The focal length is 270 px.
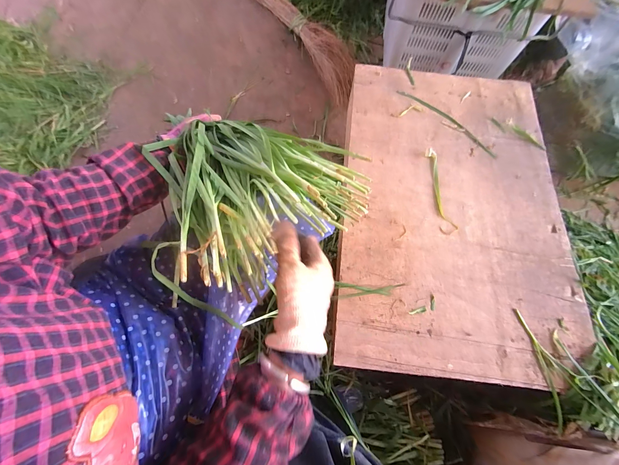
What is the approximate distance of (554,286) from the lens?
1.647 feet

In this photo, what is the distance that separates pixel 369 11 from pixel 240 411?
60.26 inches

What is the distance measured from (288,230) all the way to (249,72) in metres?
0.989

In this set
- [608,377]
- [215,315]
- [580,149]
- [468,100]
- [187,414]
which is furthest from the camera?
[580,149]

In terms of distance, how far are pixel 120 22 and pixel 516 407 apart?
6.128 feet

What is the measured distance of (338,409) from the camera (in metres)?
0.495

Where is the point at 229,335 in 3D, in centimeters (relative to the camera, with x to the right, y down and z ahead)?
(-11.2, 14.5, 37.3)

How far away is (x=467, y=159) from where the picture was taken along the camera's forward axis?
0.607 meters

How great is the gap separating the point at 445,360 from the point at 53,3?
75.86 inches

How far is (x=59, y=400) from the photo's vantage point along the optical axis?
0.172 metres

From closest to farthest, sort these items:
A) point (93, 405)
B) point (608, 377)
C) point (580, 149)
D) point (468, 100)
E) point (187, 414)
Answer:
1. point (93, 405)
2. point (187, 414)
3. point (608, 377)
4. point (468, 100)
5. point (580, 149)

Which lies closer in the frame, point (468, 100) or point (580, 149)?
point (468, 100)

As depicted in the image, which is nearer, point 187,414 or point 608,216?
point 187,414

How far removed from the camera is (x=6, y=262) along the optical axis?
20.9 cm

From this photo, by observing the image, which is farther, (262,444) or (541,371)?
(541,371)

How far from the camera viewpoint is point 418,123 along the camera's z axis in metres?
0.633

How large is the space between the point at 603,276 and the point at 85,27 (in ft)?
6.717

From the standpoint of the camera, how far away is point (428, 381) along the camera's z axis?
63.5cm

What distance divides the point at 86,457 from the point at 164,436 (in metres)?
0.108

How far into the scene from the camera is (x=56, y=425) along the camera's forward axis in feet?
0.546

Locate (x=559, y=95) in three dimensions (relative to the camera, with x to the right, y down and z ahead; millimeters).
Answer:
(789, -432, 838)

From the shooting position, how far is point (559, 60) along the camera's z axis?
1004mm

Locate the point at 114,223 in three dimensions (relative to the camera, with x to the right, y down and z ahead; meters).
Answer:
(-0.255, -0.011, 0.347)
